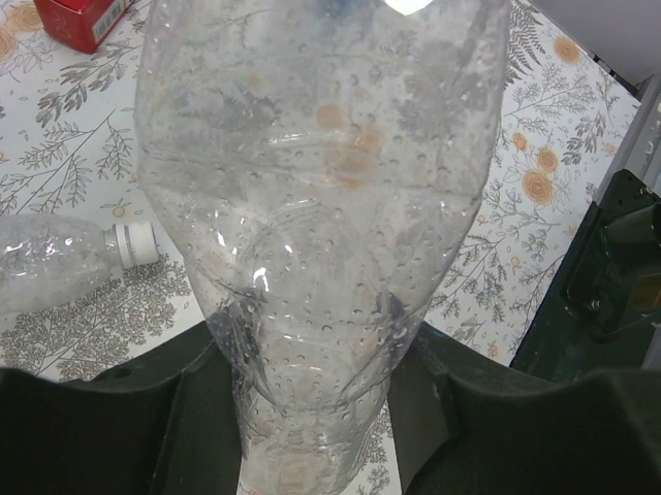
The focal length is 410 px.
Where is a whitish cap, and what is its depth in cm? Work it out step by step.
Pixel: (136, 242)
Edge pixels: (132, 223), (141, 264)
Size in pixels = sqrt((141 - 132)^2 + (264 - 223)^2) = 42 px
Actual size: about 2.9 cm
Distance = focal length * actual size / size in pixels = 410 * 2.9 / 42 = 28.3 cm
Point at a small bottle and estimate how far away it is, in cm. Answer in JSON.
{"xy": [56, 258], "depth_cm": 25.4}
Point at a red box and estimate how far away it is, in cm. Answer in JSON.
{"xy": [79, 23], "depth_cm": 31.1}
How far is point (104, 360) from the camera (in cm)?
28.8
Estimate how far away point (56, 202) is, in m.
0.306
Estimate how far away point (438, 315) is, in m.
0.367
